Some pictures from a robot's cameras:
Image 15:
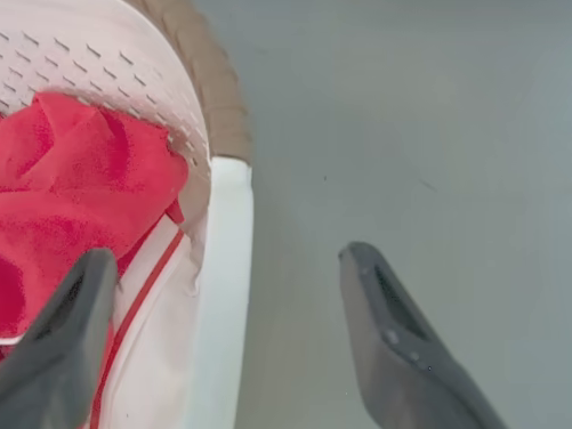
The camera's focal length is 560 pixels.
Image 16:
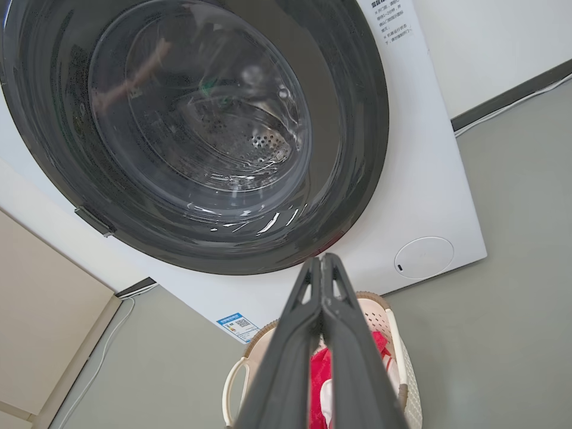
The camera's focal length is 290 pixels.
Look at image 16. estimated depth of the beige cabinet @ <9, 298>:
113.9 cm
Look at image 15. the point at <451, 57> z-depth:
26.5 cm
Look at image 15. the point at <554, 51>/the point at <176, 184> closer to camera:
the point at <176, 184>
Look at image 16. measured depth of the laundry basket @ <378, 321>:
47.4 cm
